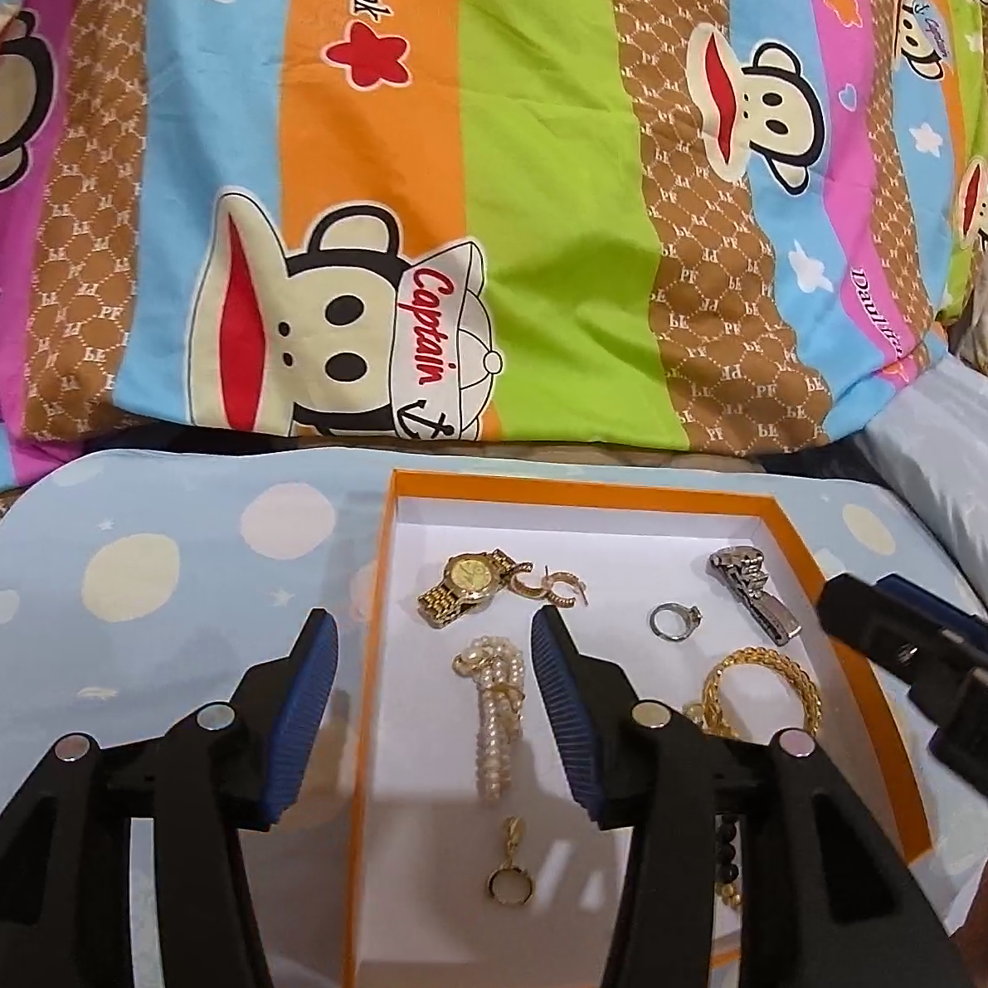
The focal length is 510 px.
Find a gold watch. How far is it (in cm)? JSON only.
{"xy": [469, 586], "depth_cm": 20.1}
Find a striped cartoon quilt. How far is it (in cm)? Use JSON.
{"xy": [540, 196], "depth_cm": 31.7}
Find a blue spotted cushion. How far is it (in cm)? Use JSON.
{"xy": [167, 577], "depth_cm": 20.6}
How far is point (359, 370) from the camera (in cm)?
31.1
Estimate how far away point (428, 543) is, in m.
0.231
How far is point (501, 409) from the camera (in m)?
0.338
